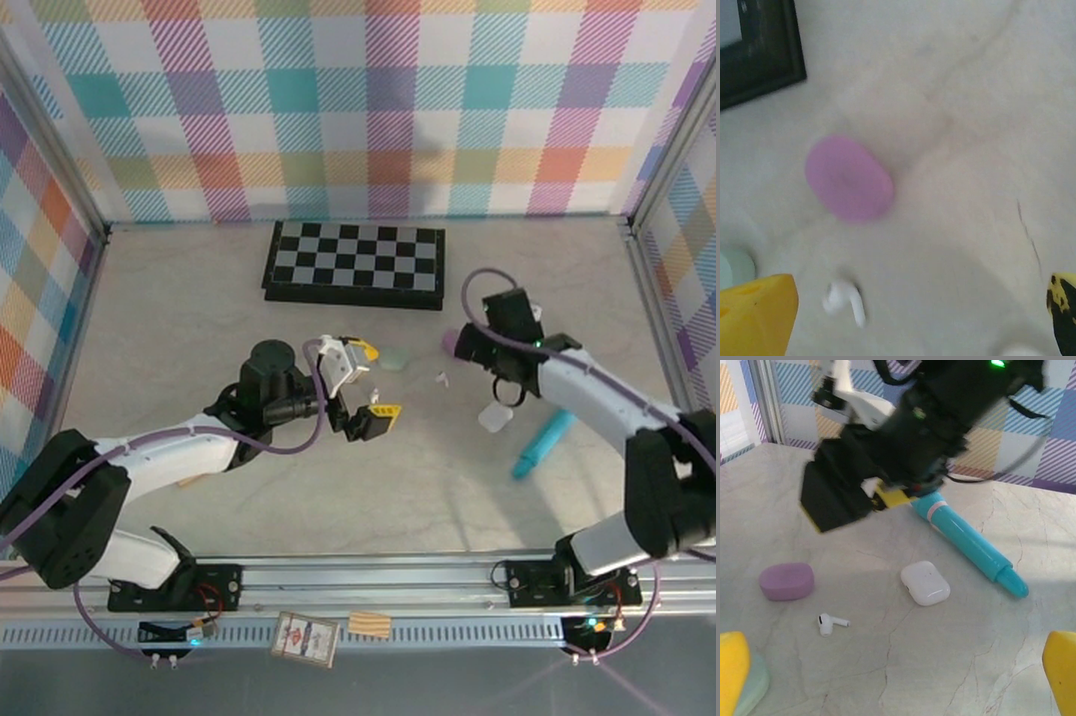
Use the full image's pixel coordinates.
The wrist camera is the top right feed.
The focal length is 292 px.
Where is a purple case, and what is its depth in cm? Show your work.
Pixel: (848, 178)
Edge pixels: (814, 146), (883, 214)
Apparent span = √((883 - 814)² + (214 - 146)²) = 97 px
True span ≈ 6.2 cm
Distance = focal length · true span / apparent span = 292 · 6.2 / 97 = 18.7 cm
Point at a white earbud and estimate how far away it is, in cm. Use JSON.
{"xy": [845, 300], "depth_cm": 18.1}
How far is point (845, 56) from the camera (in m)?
0.213
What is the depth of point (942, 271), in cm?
17.8
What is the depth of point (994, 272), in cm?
17.0
